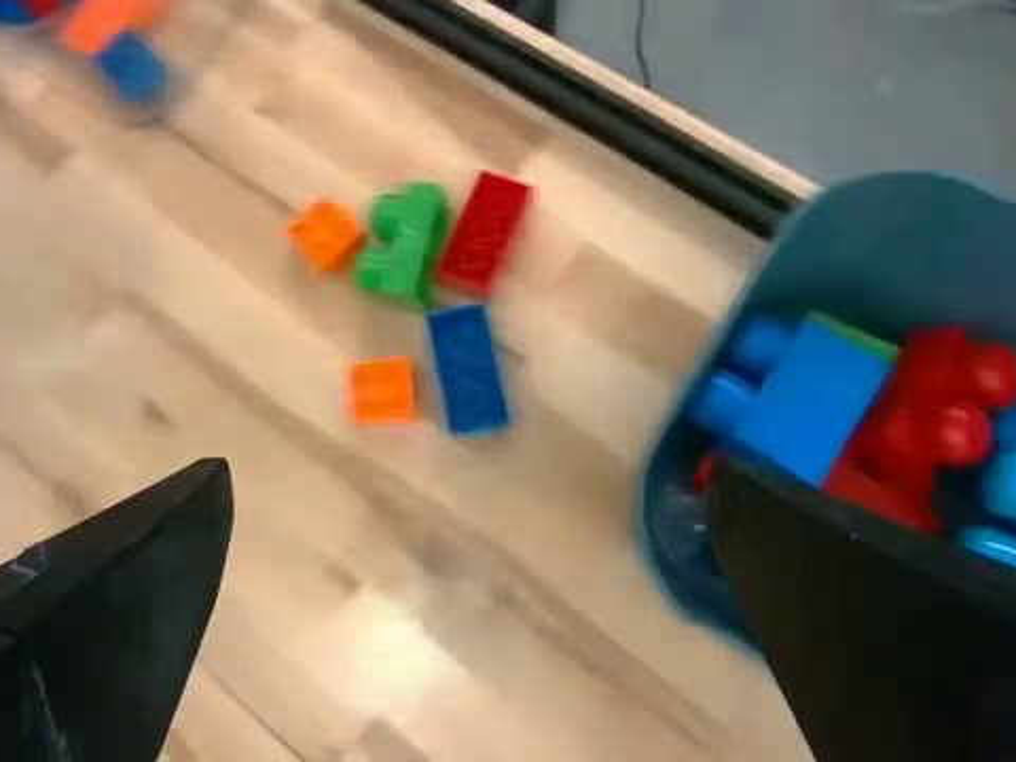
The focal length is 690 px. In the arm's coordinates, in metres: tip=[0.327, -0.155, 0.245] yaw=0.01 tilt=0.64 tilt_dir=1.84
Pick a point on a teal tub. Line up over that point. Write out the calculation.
Teal tub: pixel (932, 252)
Spot straight below the gripper: (533, 534)
Error right in the image ≈ 0.164 m
Error up in the image ≈ 0.106 m
Image right, in the arm's axes = (cos(yaw), sin(yaw)) = (cos(0.01), sin(0.01)) = (1.000, 0.010)
Image up, in the arm's axes = (-sin(yaw), cos(yaw)) = (-0.010, 1.000)
Move = error right × image right + error up × image up = 0.164 × (1.000, 0.010) + 0.106 × (-0.010, 1.000) = (0.163, 0.108) m
Goal = tip + move = (0.327, -0.155) + (0.163, 0.108) = (0.490, -0.047) m
Length of the move = √(0.163² + 0.108²) = 0.196 m
Lined up to begin with (within 0.02 m)? 0.196 ≥ 0.02, so no
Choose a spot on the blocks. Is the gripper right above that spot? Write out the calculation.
Blocks: pixel (424, 276)
Spot straight below the gripper: (533, 534)
Error right in the image ≈ -0.051 m
Error up in the image ≈ 0.132 m
Image right, in the arm's axes = (cos(yaw), sin(yaw)) = (cos(0.01), sin(0.01)) = (1.000, 0.010)
Image up, in the arm's axes = (-sin(yaw), cos(yaw)) = (-0.010, 1.000)
Move = error right × image right + error up × image up = -0.051 × (1.000, 0.010) + 0.132 × (-0.010, 1.000) = (-0.052, 0.131) m
Goal = tip + move = (0.327, -0.155) + (-0.052, 0.131) = (0.275, -0.024) m
Length of the move = √((-0.052)² + 0.131²) = 0.141 m
Lined up (within 0.02 m)? 0.141 ≥ 0.02, so no
